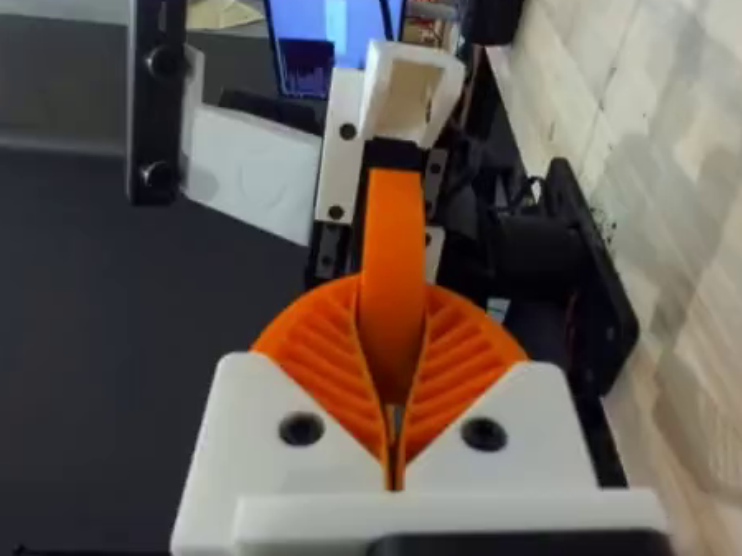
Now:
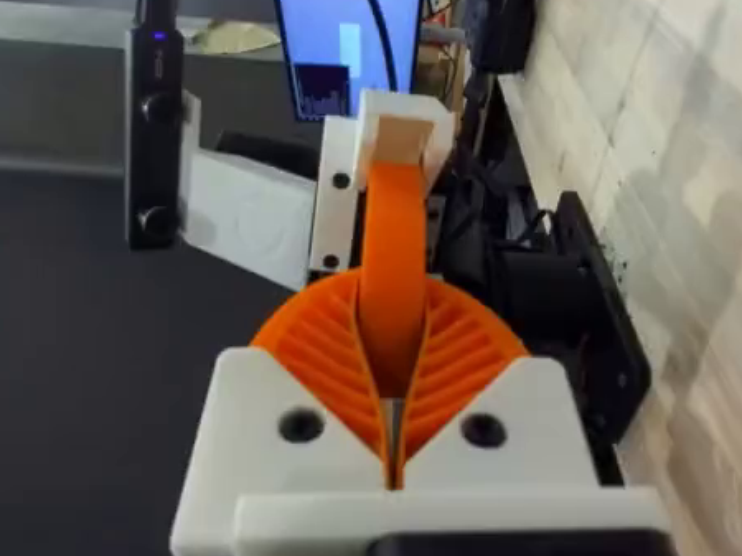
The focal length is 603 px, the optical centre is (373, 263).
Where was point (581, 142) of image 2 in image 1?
[571, 109]
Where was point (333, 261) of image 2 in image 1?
[338, 212]
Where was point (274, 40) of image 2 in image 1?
[257, 16]
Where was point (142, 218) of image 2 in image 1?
[144, 173]
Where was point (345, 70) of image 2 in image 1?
[331, 45]
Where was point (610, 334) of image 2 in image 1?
[600, 291]
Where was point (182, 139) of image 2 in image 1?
[185, 94]
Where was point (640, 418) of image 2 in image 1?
[627, 369]
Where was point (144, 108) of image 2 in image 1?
[147, 61]
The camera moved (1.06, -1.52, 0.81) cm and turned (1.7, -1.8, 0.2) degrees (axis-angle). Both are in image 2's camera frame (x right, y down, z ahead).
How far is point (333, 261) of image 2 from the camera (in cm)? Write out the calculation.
Match in image 1: (338, 212)
Lens distortion: small
Without the rotation = (338, 212) rotated by (-1.7, 1.8, -0.2) degrees = (357, 230)
Shift in y = 230 − 261 = -31 px
Pixels from centre = 230 − 263 = -33 px
Depth = (focal length × move down − pixels from centre × move ahead) ÷ shift = (603 × (-1.52) − (-33) × 0.81) ÷ (-31) = (-916.56 − (-26.73)) ÷ (-31) = -889.83 ÷ (-31) = 28.7 cm
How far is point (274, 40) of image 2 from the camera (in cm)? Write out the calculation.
Match in image 1: (257, 16)
Lens distortion: small
Without the rotation = (257, 16) rotated by (-1.7, 1.8, -0.2) degrees = (277, 38)
Shift in x = 277 − 274 = 3 px, too small to triangulate
Depth ≈ 285.3 cm
